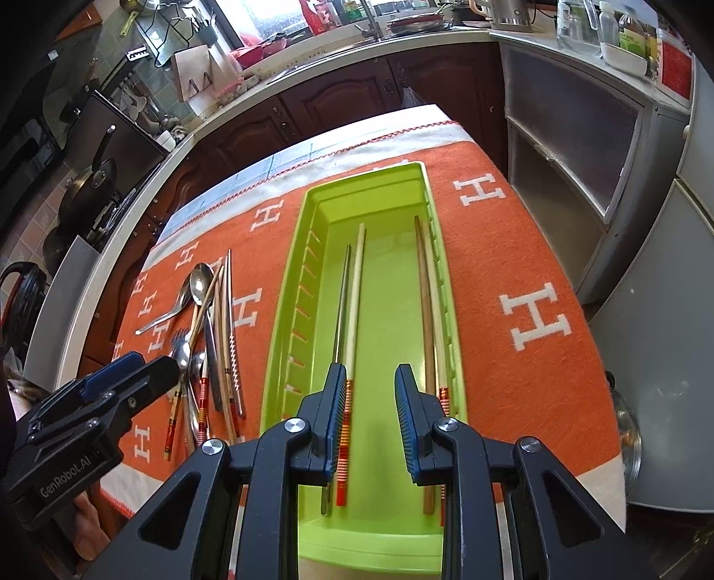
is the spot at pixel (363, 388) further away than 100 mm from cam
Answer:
yes
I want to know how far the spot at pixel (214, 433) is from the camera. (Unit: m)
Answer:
It's 0.203 m away.
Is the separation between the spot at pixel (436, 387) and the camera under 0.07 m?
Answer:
no
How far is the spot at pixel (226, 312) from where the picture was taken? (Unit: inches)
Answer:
I'd estimate 10.5 in.
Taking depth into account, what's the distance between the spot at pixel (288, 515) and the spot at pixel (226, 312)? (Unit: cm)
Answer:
approx 26.2 cm
